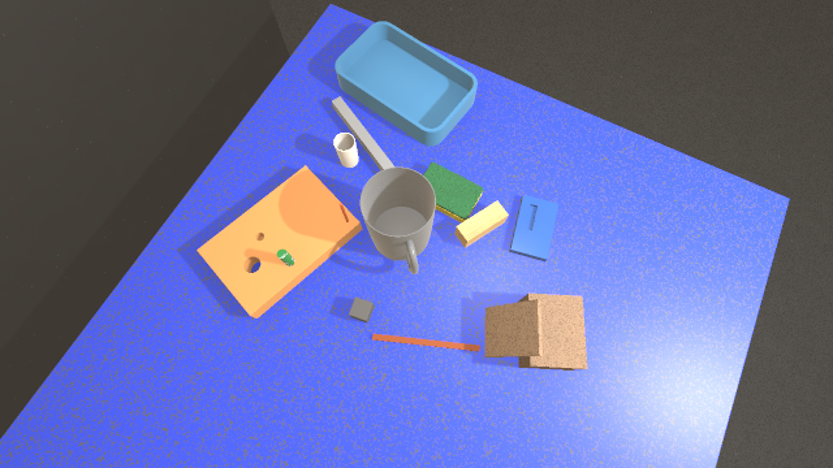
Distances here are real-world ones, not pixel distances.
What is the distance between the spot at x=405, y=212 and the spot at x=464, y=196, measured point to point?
9.2 cm.
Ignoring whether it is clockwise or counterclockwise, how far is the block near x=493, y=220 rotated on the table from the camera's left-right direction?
34°.
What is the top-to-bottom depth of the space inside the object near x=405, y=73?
3.6 cm.
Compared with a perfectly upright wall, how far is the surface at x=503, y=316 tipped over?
32°.
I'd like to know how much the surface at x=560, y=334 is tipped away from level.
0°.
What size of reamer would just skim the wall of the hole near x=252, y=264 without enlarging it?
2.4 cm.
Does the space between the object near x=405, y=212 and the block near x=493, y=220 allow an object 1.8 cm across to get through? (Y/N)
Y.
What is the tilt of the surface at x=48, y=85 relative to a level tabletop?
90°.
